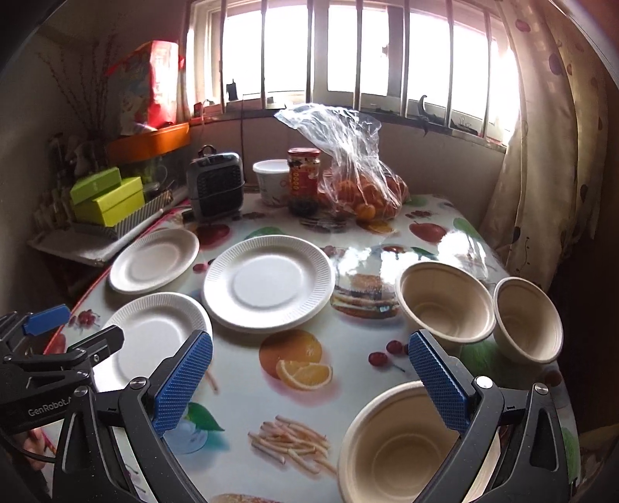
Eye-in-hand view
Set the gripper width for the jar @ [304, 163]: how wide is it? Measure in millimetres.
About 55mm, judging by the image.
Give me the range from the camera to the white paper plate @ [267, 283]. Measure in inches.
Looks like 12.5in.
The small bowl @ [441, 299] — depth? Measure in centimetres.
The camera is 27.5cm from the small bowl @ [441, 299].
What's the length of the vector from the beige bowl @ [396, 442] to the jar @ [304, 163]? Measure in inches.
Just about 17.5in.
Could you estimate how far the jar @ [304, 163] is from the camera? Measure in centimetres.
Around 42.4cm.
